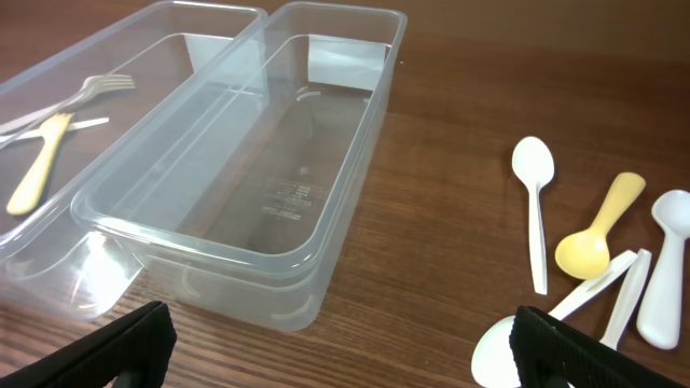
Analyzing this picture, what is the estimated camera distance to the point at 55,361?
0.202 feet

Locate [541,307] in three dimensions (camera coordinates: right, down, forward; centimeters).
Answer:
(14.0, 8.0, 24.3)

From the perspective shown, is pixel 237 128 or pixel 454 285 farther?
pixel 237 128

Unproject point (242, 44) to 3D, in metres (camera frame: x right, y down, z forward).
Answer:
(-0.085, -0.127, 0.298)

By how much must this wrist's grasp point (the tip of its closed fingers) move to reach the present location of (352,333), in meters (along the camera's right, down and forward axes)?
(0.007, 0.058, 0.134)

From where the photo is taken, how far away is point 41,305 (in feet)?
0.778

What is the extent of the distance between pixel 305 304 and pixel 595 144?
358 millimetres

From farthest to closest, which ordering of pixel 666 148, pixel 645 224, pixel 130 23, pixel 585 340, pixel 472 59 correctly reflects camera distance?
pixel 472 59 > pixel 666 148 > pixel 130 23 > pixel 645 224 > pixel 585 340

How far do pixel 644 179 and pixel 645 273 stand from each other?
0.405 ft

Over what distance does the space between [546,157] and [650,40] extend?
0.356 metres

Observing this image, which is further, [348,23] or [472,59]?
[472,59]

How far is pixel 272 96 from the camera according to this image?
0.382 m

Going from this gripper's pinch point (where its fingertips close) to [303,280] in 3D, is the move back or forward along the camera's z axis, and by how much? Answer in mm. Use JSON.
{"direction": "forward", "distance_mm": 63}

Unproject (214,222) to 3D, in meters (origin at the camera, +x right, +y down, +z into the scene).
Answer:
(-0.104, 0.024, 0.284)

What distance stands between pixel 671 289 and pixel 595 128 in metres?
0.209

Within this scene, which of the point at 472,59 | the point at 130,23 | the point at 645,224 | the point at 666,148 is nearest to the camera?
the point at 645,224

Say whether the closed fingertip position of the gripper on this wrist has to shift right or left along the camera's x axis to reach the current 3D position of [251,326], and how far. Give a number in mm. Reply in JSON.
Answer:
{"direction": "left", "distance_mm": 60}

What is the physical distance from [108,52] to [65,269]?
208 mm

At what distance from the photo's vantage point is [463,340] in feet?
0.743

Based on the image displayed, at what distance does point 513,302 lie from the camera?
0.245 m

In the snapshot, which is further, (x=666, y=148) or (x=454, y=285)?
(x=666, y=148)

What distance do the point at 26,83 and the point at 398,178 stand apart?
0.990 ft

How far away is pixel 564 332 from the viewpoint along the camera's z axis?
7.5cm

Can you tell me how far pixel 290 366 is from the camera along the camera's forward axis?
8.45 inches

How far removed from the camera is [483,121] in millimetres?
399

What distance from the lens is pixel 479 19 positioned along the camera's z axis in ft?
1.743

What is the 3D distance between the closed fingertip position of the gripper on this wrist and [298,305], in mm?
106
